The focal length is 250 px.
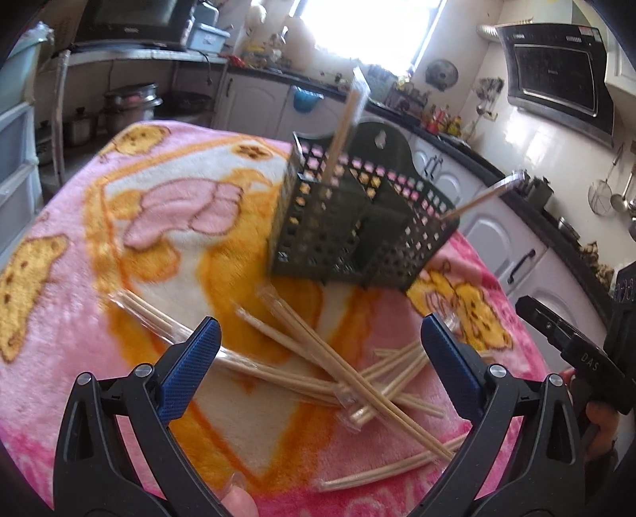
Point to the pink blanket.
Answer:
(80, 278)

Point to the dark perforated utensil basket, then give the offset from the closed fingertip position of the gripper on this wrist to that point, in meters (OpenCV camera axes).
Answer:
[358, 231], offset (0.037, -0.055, 0.090)

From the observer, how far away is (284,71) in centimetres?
150.7

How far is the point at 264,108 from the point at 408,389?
155.6 cm

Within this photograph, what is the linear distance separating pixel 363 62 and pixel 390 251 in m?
2.036

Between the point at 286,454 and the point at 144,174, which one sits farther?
the point at 144,174

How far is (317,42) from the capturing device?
56.48 inches

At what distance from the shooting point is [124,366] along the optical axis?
0.388 feet

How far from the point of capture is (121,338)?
0.131m

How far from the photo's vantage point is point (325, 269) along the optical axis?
0.804ft

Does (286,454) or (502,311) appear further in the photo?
(502,311)

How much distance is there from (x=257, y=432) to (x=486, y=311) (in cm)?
37.2

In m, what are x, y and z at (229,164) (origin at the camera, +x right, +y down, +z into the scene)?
(-0.153, -0.157, 0.392)

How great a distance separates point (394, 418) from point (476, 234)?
810 millimetres

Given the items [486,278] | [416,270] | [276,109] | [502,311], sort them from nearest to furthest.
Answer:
[416,270] < [502,311] < [486,278] < [276,109]

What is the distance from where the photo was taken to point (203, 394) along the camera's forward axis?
0.132 metres

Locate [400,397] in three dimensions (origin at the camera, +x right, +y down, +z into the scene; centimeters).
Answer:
(6.8, 11.7, 16.7)

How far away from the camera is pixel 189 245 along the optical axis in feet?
0.737

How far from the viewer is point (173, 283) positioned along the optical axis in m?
0.187
